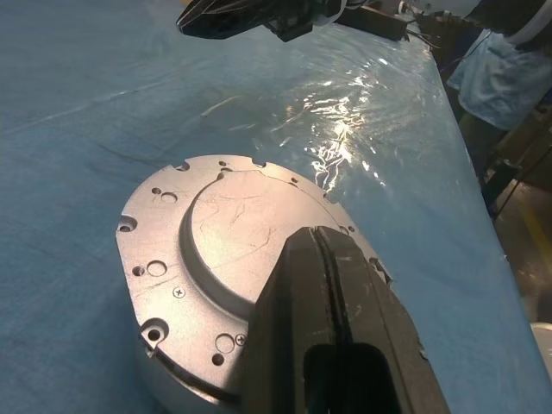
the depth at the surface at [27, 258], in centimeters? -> It's about 13.1 centimeters away.
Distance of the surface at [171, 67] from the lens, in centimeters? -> I'd say 31.4 centimeters.
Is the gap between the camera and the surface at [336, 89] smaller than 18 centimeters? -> no
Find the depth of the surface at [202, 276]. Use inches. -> That's 3.7 inches.
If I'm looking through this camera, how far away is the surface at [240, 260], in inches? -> It's 3.9 inches away.
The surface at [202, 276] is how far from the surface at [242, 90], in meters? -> Just about 0.259 meters.
